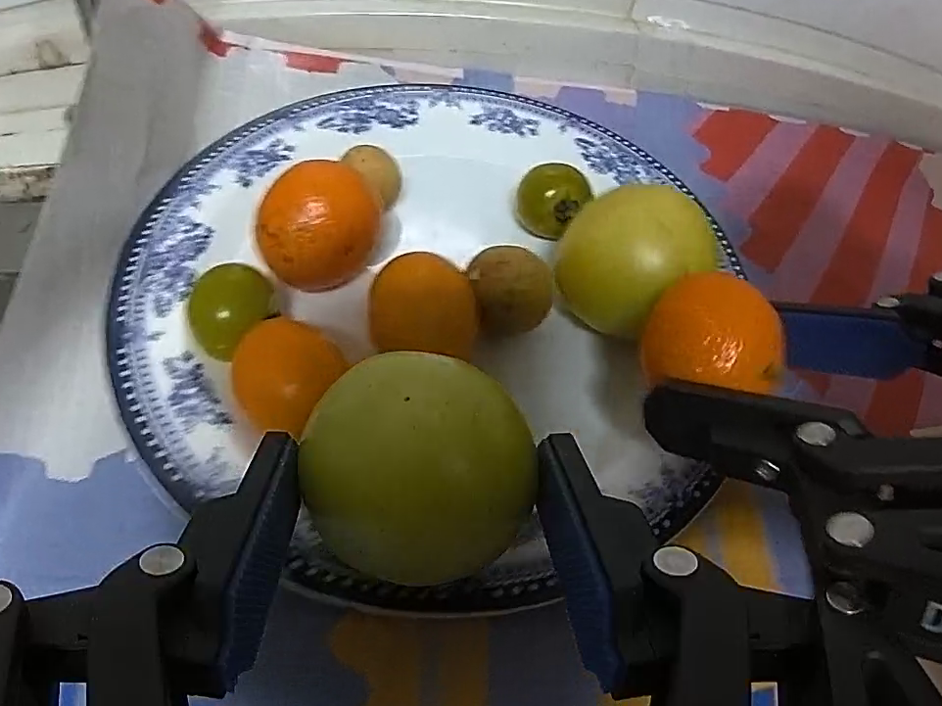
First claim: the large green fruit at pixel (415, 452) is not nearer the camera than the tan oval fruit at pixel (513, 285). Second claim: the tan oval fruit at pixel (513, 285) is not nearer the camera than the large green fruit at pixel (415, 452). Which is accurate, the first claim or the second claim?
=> the second claim
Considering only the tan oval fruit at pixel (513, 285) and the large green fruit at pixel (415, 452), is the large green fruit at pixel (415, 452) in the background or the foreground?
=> the foreground
